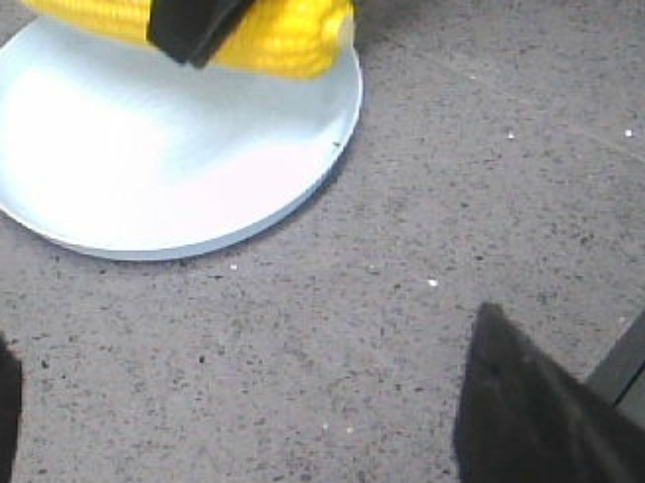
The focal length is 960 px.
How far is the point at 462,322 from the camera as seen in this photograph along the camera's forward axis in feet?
1.22

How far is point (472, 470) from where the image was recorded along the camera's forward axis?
0.378 ft

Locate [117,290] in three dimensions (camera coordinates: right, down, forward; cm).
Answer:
(-8.3, 2.0, 39.0)

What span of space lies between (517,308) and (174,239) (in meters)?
0.14

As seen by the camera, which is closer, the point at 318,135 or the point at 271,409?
the point at 271,409

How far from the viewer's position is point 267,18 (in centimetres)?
37.6

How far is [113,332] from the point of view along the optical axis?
0.38 meters

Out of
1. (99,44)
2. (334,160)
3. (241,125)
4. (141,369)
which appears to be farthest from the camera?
(99,44)

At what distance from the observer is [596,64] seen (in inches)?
17.92

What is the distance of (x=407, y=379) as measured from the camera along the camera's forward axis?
35.9 centimetres

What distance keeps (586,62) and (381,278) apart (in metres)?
0.15

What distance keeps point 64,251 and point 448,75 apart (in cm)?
19.5

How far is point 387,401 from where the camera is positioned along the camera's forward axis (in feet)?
1.16

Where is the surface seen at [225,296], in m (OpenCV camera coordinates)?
(-0.039, 0.022, 0.386)

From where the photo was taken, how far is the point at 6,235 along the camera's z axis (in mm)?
411

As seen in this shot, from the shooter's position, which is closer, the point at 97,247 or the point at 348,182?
the point at 97,247

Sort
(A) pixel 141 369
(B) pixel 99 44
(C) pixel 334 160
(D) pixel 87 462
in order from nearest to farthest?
(D) pixel 87 462
(A) pixel 141 369
(C) pixel 334 160
(B) pixel 99 44

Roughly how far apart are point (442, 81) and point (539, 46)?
0.167ft

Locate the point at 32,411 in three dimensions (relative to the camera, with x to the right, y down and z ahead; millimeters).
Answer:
(-108, 63, 358)

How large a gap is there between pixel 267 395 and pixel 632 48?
24.2cm

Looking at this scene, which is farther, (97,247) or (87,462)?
(97,247)

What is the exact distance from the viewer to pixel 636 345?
38.7 cm

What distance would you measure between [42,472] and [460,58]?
266 mm
